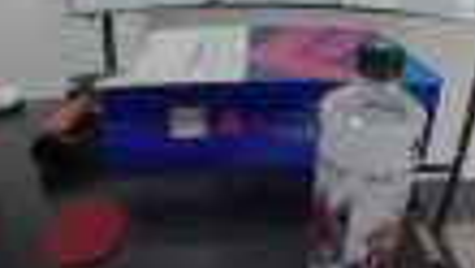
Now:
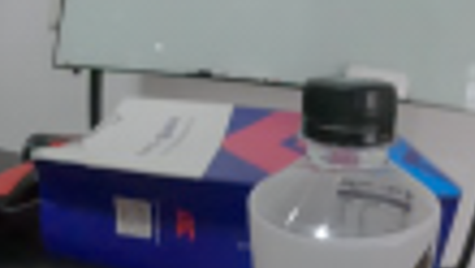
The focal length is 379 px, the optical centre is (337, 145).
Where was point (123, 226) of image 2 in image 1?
[178, 131]
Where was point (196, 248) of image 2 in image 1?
[239, 139]
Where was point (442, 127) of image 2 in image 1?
[433, 35]
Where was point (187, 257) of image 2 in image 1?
[233, 147]
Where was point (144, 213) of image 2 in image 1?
[197, 117]
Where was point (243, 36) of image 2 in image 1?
out of view
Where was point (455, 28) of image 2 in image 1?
out of view
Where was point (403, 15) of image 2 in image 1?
out of view
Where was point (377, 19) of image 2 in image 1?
out of view
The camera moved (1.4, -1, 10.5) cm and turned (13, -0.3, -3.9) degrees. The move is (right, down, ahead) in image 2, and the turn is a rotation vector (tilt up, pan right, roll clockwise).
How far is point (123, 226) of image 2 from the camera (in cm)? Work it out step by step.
In image 1: (178, 131)
Lens distortion: too large to triangulate
Depth ≈ 30.1 cm
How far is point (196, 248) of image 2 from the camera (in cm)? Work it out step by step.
In image 1: (239, 139)
Lens distortion: too large to triangulate
Depth ≈ 31.6 cm
